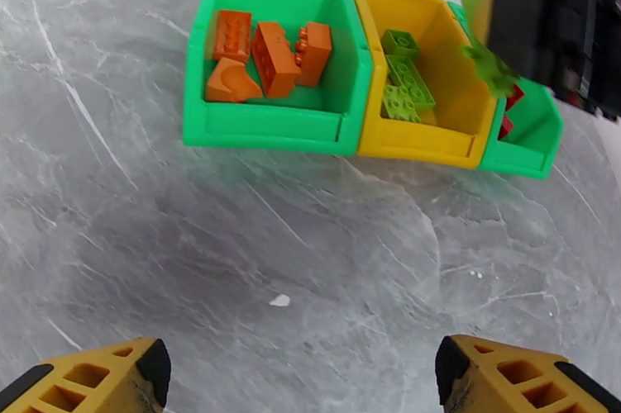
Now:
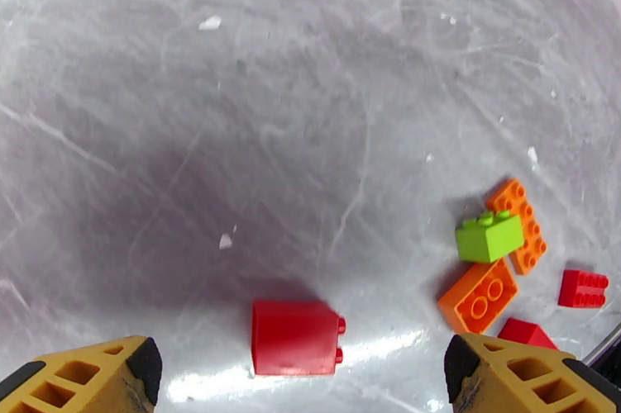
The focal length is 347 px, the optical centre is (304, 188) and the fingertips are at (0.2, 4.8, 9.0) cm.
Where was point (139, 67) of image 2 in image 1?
[214, 339]
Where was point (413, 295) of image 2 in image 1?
out of view
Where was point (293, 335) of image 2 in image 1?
out of view
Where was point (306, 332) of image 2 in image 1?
out of view
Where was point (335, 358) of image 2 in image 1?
out of view
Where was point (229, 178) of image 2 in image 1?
out of view
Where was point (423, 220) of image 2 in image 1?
out of view
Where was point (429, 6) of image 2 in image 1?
[462, 265]
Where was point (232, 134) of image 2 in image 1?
[300, 406]
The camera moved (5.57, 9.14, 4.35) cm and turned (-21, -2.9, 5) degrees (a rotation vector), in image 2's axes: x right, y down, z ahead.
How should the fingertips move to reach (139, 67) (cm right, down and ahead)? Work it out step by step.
In image 1: (214, 339)
Lens distortion: too large to triangulate
Estimated depth ≈ 17.5 cm
Right of the camera ≈ -9.6 cm
Down from the camera ≈ -7.1 cm
From the fingertips = (right, down, depth) − fingertips = (-9.6, -7.1, 17.5) − (0.2, 4.8, 9.0) = (-9.8, -11.9, 8.5) cm
If I closed now, would that point be between the fingertips? no
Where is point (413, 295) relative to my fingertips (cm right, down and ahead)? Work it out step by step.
In image 1: out of view, so can't triangulate
Estimated depth ≈ 19.4 cm
Right of the camera ≈ 6.6 cm
Down from the camera ≈ 6.4 cm
From the fingertips = (right, down, depth) − fingertips = (6.6, 6.4, 19.4) − (0.2, 4.8, 9.0) = (6.4, 1.6, 10.4) cm
If I closed now, would that point be between the fingertips? no
